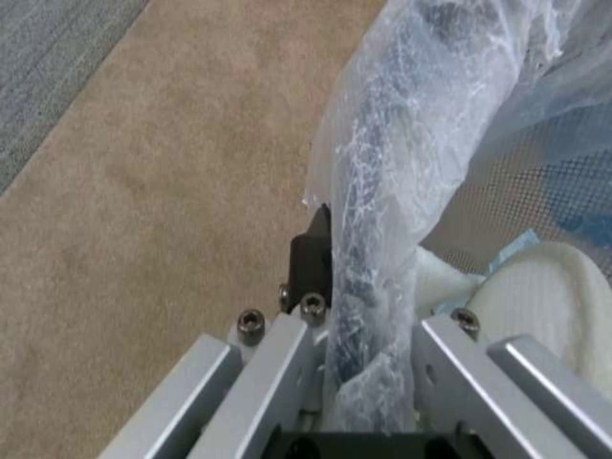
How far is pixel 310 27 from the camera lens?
68.2cm

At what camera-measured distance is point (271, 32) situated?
2.143ft

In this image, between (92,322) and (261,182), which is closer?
(92,322)

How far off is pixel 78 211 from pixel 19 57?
28.4cm

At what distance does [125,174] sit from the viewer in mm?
469

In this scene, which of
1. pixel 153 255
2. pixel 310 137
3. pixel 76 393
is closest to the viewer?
pixel 76 393

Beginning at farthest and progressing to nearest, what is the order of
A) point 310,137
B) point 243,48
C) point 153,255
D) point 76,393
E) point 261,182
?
point 243,48
point 310,137
point 261,182
point 153,255
point 76,393

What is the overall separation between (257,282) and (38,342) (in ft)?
0.874

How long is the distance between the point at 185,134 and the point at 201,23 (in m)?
0.230

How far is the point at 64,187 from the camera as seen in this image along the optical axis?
1.459 ft

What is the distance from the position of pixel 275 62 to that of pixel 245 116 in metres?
0.131

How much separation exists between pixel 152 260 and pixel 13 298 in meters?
0.160

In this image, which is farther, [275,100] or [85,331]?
[275,100]

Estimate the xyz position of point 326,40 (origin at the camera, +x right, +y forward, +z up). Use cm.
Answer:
(4.9, 67.3, 31.0)

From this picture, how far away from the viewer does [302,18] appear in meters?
0.690

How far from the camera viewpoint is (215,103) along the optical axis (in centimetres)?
55.3

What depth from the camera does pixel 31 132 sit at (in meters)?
0.474

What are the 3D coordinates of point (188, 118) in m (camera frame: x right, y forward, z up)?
(-0.197, 0.528, 0.143)

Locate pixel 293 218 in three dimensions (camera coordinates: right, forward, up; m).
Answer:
(-0.017, 0.485, 0.015)

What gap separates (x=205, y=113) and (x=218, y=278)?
0.770 ft

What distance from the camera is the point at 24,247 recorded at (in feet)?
1.327

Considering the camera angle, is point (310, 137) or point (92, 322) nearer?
point (92, 322)

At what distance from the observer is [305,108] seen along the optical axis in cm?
58.4
